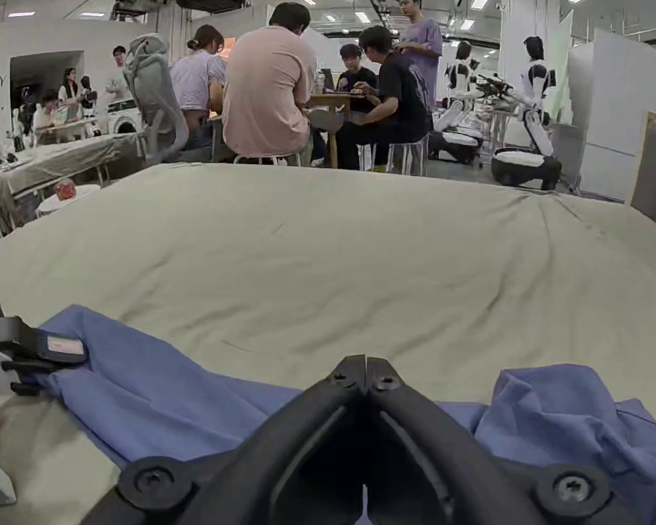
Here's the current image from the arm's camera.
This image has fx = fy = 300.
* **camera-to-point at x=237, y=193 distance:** 2.6 feet
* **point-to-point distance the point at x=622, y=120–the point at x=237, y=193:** 11.1 feet
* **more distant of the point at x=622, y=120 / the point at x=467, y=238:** The point at x=622, y=120
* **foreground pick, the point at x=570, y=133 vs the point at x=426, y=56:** The point at x=426, y=56
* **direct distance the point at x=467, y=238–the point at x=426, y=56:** 6.4 feet
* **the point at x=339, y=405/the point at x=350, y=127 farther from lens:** The point at x=350, y=127
